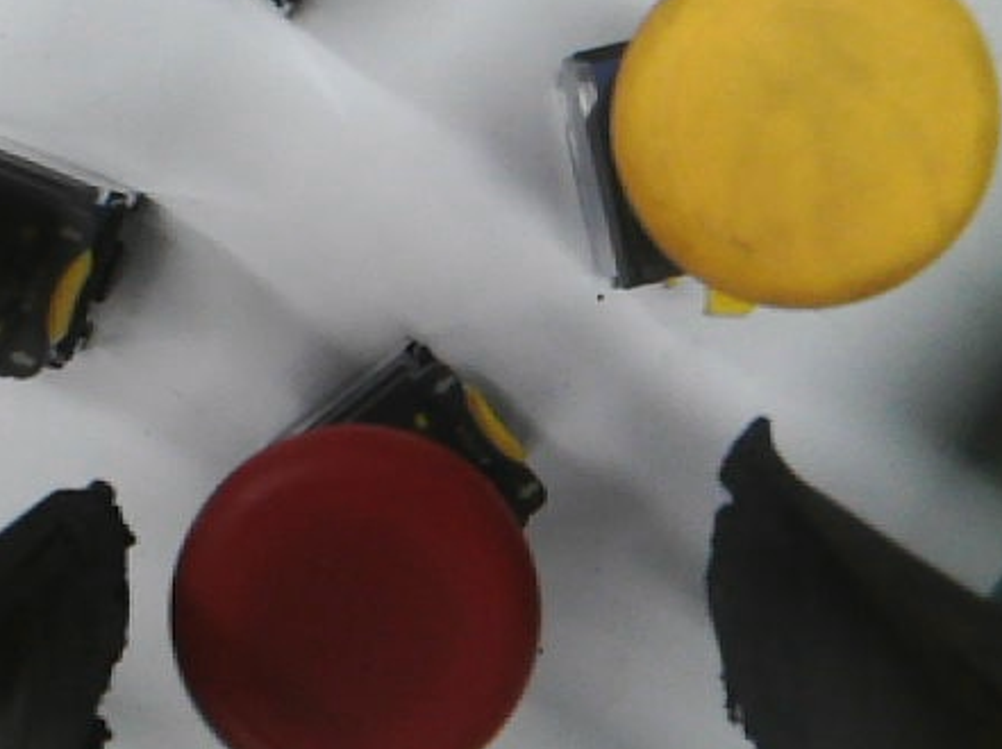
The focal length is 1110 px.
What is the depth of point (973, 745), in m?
0.075
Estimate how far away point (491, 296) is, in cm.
18.8
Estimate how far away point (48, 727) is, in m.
0.103
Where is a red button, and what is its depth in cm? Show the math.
Pixel: (357, 609)
Endpoints: (258, 453), (492, 740)
Size in pixels = √((492 - 258)² + (740 - 453)²) = 370 px
Real size ≈ 3.8 cm
Depth = focal length × real size / size in pixels = 1110 × 3.8 / 370 = 11.4 cm
